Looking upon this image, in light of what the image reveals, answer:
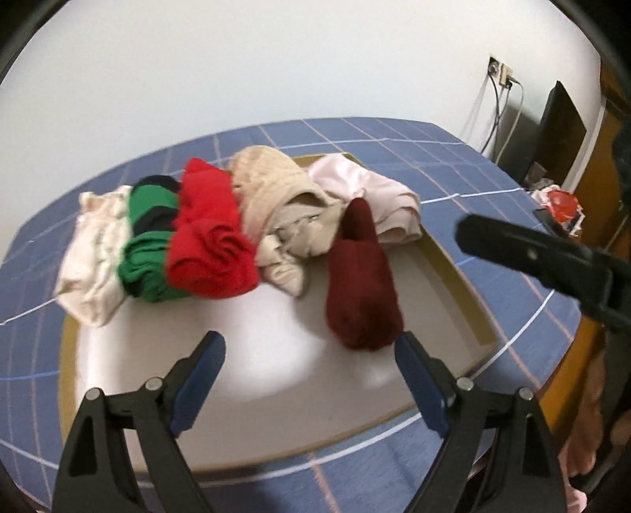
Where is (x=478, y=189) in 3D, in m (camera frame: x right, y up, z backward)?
(0.234, 0.108, -0.260)

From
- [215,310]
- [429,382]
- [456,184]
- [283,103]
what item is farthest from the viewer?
[283,103]

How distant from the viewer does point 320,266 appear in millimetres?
169

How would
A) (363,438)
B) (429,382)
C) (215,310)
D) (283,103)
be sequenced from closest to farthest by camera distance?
(429,382) → (363,438) → (215,310) → (283,103)

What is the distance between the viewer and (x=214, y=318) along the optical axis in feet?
0.463

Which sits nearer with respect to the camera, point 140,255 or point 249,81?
point 140,255

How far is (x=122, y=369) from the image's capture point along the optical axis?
0.364 feet

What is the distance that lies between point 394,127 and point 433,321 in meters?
0.391

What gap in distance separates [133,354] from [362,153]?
0.322 metres

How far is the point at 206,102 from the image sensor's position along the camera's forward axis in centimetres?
30.2

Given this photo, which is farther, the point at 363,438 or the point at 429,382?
the point at 363,438

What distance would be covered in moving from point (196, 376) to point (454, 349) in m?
0.146

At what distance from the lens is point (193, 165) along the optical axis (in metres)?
0.180

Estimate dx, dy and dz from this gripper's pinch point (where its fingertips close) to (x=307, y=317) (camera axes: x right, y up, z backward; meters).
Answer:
(-0.001, 0.004, -0.016)

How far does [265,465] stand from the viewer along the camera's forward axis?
0.090 m

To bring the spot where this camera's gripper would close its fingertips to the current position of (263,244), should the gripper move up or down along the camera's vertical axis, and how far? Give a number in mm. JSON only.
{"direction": "up", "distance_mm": 49}

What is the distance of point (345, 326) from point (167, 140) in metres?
0.417

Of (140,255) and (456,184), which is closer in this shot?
(140,255)

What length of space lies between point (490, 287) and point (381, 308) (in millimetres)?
118

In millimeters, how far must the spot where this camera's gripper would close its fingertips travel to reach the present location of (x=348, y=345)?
25

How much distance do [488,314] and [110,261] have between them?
0.264 metres

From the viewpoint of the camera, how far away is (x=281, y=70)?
29.9 centimetres

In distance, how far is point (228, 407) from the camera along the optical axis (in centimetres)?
10.8

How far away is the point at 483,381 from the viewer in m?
0.113

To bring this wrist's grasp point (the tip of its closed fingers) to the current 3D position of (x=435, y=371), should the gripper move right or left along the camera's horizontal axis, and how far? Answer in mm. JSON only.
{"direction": "right", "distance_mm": 46}

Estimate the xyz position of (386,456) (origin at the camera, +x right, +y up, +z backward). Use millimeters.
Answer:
(40, -98, -93)

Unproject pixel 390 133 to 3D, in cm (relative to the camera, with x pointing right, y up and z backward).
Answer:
(13.9, 23.0, -35.1)
